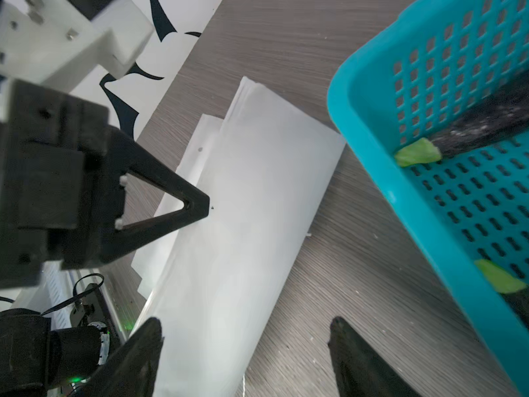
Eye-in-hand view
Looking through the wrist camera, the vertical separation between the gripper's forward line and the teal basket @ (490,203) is 0.01 metres up.
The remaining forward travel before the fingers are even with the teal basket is 0.09 metres.
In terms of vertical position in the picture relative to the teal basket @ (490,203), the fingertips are further down.
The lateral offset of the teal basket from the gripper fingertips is 0.18 metres to the right.
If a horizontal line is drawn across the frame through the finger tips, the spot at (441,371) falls below it.
